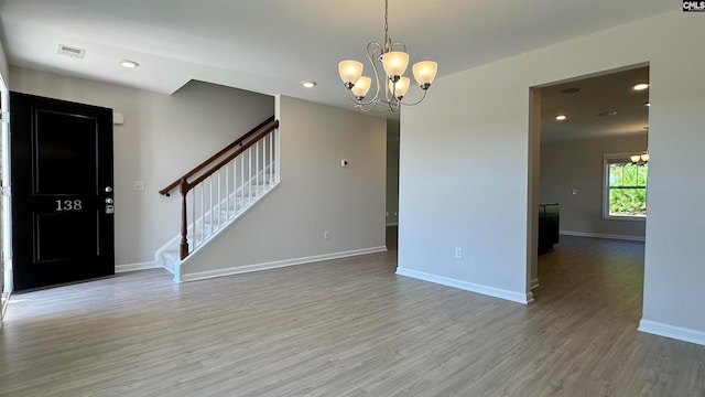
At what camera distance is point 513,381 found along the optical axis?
204cm

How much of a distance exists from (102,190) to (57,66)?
1.41 metres

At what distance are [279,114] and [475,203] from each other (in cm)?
294

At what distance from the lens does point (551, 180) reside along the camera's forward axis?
9.38 meters

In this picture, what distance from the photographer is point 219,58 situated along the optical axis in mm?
3605

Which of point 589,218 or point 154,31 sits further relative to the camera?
point 589,218

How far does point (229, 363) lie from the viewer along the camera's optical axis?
7.31 feet

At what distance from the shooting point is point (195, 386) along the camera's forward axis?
197cm

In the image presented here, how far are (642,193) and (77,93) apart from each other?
10.6 m

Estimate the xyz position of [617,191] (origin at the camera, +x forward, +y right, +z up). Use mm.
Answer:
(8406, 6301, 170)

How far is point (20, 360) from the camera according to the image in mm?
2250

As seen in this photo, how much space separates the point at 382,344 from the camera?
251cm

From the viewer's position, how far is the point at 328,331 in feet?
9.00

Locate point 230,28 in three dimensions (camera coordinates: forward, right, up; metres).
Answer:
(2.90, -1.00, 1.39)

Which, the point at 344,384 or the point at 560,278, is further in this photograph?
the point at 560,278

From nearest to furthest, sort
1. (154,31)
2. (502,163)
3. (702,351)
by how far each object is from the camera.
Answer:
1. (702,351)
2. (154,31)
3. (502,163)

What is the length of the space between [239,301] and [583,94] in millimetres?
5066

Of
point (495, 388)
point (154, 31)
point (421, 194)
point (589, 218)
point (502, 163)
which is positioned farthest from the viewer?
point (589, 218)

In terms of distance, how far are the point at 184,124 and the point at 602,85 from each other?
220 inches

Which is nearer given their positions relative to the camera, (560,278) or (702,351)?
(702,351)

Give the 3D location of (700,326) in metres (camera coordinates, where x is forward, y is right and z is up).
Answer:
(2.55, 2.51, -0.93)

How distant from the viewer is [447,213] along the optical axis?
4086 millimetres

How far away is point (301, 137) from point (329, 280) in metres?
2.21
